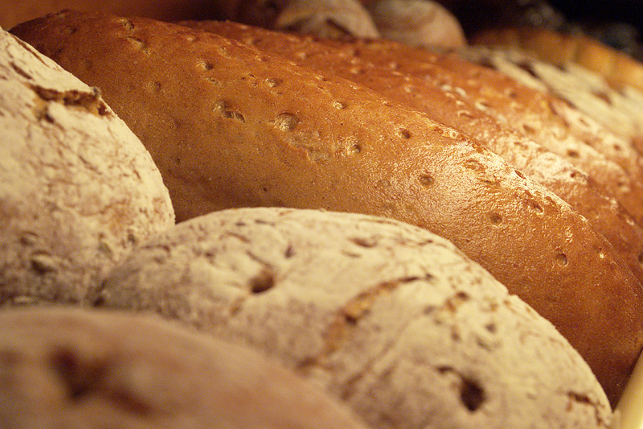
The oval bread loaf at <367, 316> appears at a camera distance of 335 mm.
